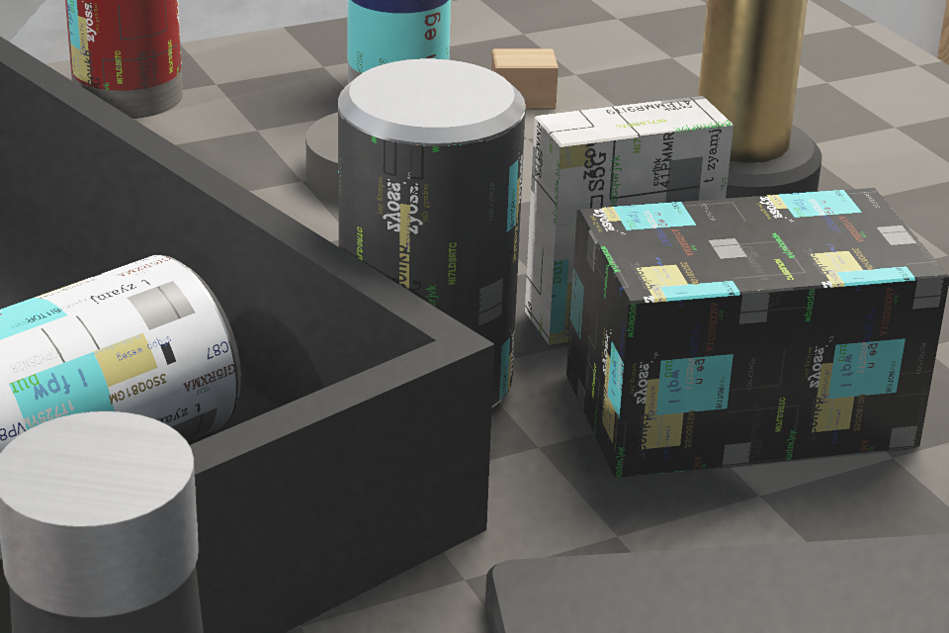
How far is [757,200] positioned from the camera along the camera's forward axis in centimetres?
72.1

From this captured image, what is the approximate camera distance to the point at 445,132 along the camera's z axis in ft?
2.145

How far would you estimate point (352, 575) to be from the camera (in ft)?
2.050

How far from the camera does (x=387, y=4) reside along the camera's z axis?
0.928 meters

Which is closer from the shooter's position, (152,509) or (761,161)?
(152,509)

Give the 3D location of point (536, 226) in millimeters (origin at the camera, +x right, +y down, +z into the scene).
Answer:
(24, -35, 761)

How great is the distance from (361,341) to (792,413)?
15.8cm

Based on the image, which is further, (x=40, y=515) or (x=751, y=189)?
(x=751, y=189)

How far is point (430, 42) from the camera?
0.943 metres

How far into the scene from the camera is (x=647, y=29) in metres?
1.053

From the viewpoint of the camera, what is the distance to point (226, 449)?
0.569 meters

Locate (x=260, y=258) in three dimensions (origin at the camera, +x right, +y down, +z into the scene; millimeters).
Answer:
(-77, -21, 694)

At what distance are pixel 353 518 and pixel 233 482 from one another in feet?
0.185

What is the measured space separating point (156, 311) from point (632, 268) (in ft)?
0.539

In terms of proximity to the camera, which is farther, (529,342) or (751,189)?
(751,189)

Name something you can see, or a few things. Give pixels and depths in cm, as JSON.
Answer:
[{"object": "can", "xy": [438, 190], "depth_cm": 66.2}, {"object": "box", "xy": [751, 329], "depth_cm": 67.0}]

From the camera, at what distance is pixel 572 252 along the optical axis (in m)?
0.748

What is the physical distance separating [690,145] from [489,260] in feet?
0.348
